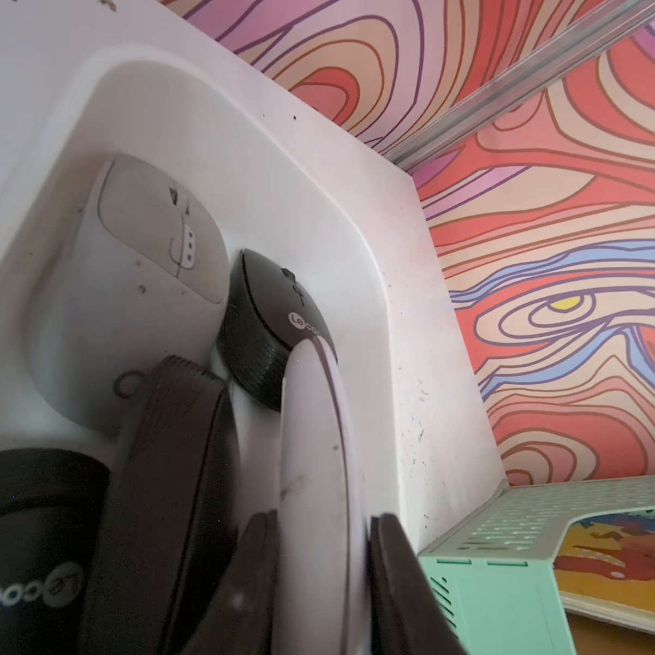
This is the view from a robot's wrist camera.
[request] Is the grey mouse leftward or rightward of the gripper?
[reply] left
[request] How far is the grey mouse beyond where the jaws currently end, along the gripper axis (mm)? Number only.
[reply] 52
